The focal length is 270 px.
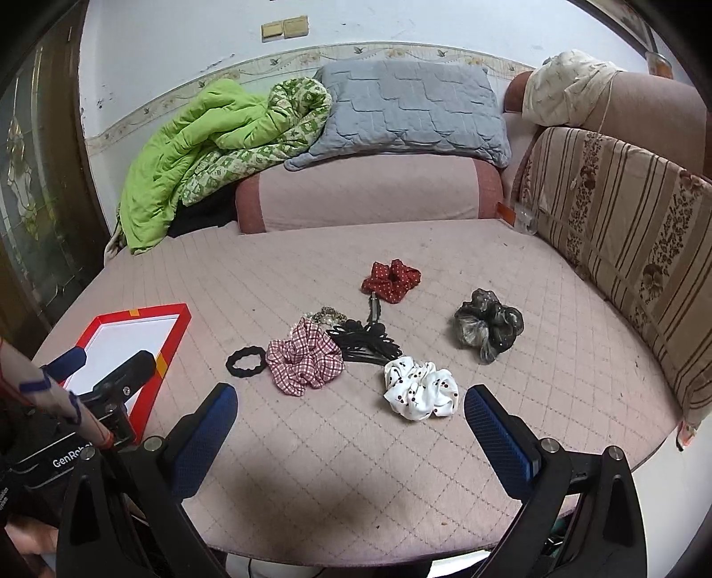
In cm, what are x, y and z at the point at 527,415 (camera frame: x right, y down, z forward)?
(19.8, 12.1, 24.3)

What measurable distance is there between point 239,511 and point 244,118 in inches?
35.79

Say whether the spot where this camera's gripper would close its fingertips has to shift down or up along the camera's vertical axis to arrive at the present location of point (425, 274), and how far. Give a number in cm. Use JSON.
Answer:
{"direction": "up", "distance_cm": 9.5}

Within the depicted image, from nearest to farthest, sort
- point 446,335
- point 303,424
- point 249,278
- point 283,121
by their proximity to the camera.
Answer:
point 303,424
point 446,335
point 249,278
point 283,121

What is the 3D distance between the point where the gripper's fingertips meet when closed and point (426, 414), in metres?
0.14

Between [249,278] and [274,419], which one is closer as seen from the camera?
[274,419]

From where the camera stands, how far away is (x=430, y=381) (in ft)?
0.81

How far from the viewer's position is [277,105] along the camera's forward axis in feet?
1.95

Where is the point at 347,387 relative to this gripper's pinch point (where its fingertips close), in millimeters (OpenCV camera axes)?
(-6, 56, 176)

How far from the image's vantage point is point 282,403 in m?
0.29

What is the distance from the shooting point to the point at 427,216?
0.71m

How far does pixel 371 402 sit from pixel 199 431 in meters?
0.23

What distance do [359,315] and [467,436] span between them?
0.24 m

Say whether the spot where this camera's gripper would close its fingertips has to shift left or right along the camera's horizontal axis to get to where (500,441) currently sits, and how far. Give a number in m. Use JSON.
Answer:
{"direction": "right", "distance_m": 0.049}

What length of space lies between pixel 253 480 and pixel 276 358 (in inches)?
5.55

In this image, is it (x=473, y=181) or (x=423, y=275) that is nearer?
(x=423, y=275)

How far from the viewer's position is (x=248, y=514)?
0.19m

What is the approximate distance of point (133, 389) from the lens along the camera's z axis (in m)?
0.11

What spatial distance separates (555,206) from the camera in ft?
1.67

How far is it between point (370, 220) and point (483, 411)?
69.1cm

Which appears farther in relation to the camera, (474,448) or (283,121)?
(283,121)

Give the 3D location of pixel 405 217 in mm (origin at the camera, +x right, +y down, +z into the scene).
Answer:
(149, -249, 716)

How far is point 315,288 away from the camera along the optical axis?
47.4cm

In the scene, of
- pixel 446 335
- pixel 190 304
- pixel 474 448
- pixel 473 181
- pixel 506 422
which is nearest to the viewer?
pixel 506 422

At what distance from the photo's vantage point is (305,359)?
11.73 inches

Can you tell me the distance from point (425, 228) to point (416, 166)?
7.55 inches

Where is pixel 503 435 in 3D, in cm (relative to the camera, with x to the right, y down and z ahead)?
(5.0, 4.2, 7.3)
